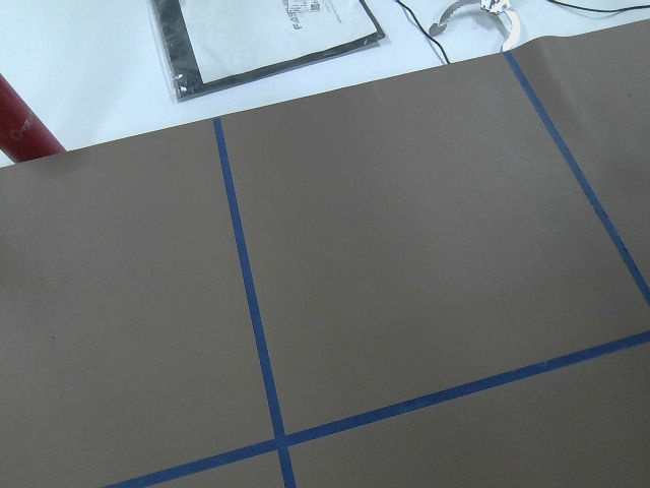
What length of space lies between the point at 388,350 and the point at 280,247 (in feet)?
0.533

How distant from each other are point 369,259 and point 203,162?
239mm

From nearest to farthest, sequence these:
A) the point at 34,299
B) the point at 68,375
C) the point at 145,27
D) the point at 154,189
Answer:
1. the point at 68,375
2. the point at 34,299
3. the point at 154,189
4. the point at 145,27

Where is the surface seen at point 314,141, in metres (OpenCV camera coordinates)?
(-0.014, -0.131, 0.590)

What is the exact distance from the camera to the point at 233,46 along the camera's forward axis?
80.2cm

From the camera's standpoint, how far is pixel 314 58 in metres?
0.788

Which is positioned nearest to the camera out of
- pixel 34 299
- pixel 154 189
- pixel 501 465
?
pixel 501 465

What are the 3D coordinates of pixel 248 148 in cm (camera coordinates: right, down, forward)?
(-9.6, -12.2, 58.8)

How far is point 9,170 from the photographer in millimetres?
587

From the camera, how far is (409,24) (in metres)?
0.816

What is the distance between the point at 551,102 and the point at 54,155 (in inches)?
24.98

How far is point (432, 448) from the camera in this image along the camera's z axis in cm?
43.6

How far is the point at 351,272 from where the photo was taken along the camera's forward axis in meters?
0.513

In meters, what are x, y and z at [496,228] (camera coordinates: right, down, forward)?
(0.191, -0.021, 0.529)

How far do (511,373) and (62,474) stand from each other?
1.432 ft

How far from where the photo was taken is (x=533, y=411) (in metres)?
0.446

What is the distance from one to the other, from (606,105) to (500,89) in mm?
133

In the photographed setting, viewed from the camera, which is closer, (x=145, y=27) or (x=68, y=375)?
(x=68, y=375)

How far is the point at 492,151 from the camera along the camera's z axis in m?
0.573

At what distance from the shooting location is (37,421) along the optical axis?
1.504 feet

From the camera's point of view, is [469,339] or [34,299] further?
[34,299]

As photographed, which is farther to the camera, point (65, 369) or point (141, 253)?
point (141, 253)

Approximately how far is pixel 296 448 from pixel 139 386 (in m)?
0.167
